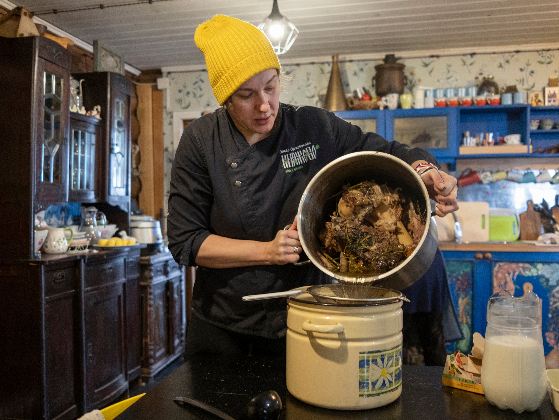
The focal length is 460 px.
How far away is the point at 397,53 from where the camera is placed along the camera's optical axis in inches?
171

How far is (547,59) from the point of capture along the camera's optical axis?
13.6 ft

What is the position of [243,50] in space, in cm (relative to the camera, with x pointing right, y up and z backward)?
(-9, 40, -115)

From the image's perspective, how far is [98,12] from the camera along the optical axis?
11.1ft

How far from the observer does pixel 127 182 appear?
359 centimetres

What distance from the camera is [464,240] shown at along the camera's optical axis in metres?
3.87

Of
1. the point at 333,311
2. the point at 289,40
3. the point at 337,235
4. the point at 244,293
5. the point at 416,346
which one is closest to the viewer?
the point at 333,311

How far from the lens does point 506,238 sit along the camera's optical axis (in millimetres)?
3965

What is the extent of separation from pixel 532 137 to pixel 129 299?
3696mm

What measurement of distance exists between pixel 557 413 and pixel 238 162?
936 mm

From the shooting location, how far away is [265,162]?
4.32 feet

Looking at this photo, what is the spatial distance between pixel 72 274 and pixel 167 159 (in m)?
2.31

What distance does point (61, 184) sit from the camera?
2781mm

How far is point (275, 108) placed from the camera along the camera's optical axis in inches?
48.7

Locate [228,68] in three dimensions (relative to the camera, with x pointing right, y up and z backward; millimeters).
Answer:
(-131, 360, -1173)

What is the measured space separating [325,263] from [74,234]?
2354 millimetres

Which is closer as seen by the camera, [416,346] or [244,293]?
[244,293]

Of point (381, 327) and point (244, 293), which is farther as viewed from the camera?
point (244, 293)

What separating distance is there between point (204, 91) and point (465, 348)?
3.38 meters

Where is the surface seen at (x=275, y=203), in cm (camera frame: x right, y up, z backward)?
(-1, 2, -131)

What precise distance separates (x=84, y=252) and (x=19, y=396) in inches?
32.9

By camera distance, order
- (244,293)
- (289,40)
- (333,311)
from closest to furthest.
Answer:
1. (333,311)
2. (244,293)
3. (289,40)

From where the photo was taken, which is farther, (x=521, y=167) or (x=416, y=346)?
(x=521, y=167)
